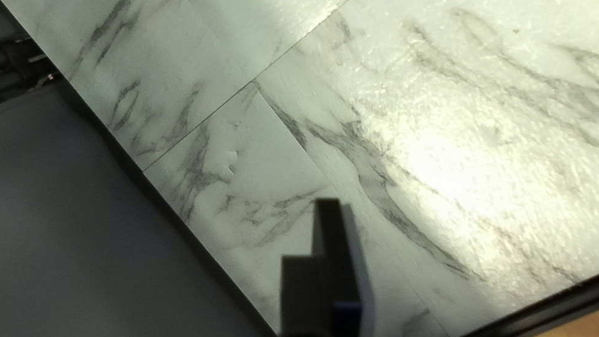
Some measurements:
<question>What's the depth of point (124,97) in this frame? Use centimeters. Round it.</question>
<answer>Its depth is about 64cm.</answer>
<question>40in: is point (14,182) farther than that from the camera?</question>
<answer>nope</answer>
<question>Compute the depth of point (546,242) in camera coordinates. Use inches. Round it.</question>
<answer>Depth: 22in.</answer>
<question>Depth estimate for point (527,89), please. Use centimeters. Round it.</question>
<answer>I'd estimate 53cm.</answer>
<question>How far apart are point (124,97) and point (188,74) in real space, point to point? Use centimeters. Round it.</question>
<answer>Just about 8cm.</answer>
